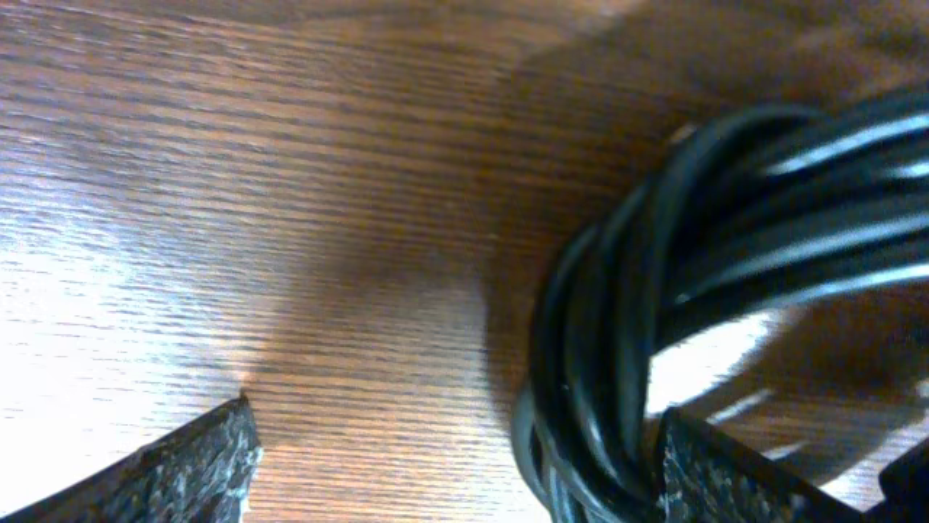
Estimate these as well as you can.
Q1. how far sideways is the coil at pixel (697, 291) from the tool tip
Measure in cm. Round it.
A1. Right 4 centimeters

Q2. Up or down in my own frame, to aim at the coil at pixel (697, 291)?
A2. Up

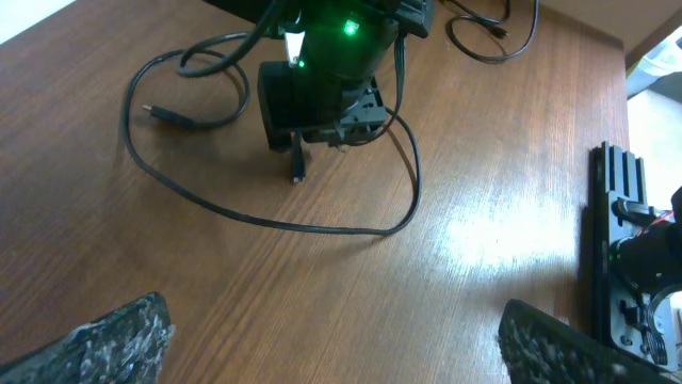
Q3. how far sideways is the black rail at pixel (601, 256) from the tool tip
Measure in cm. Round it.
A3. Right 30 centimeters

